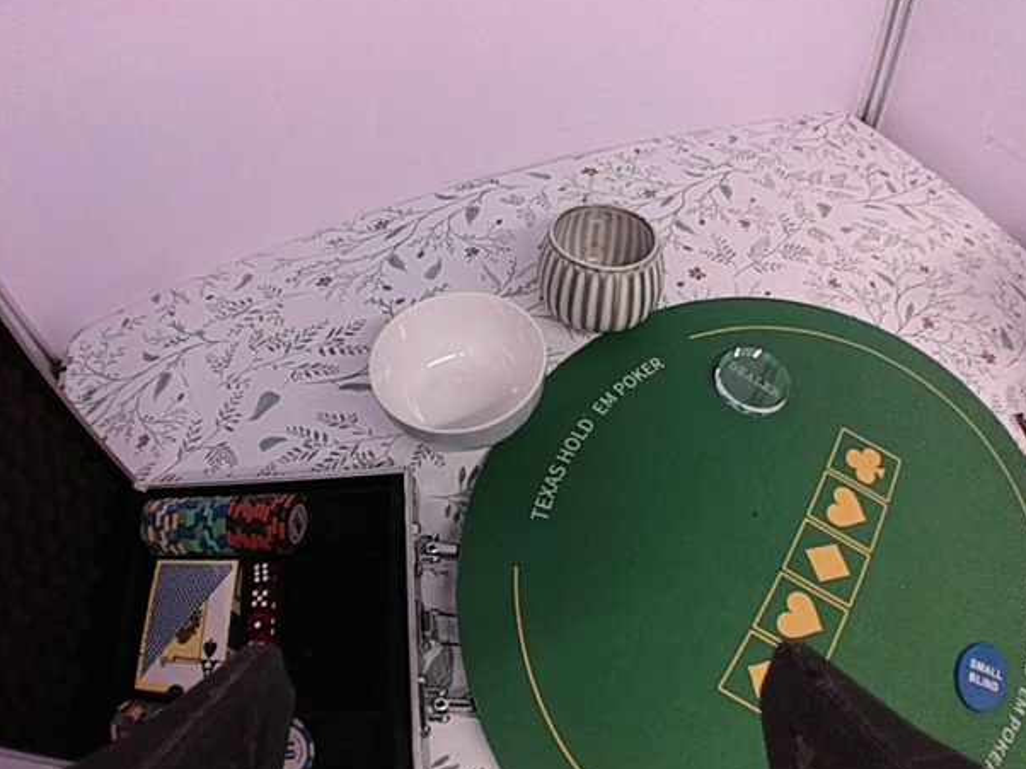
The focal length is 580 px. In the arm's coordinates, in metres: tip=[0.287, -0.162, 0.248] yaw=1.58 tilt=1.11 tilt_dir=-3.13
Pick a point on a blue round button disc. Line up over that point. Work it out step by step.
Blue round button disc: pixel (982, 665)
Going straight down, the gripper lands at: (531, 746)
Offset right in the image ~ 0.305 m
Offset up in the image ~ 0.007 m
Image right, in the arm's axes = (cos(yaw), sin(yaw)) = (cos(1.58), sin(1.58)) = (-0.009, 1.000)
Image up, in the arm's axes = (-sin(yaw), cos(yaw)) = (-1.000, -0.009)
Move = offset right * image right + offset up * image up = 0.305 * (-0.009, 1.000) + 0.007 * (-1.000, -0.009) = (-0.010, 0.305) m
Goal = tip + move = (0.287, -0.162) + (-0.010, 0.305) = (0.277, 0.143) m
Distance to move = sqrt((-0.010)**2 + 0.305**2) = 0.305 m
Lined up before the move (within 0.02 m)? 0.305 >= 0.02, so no
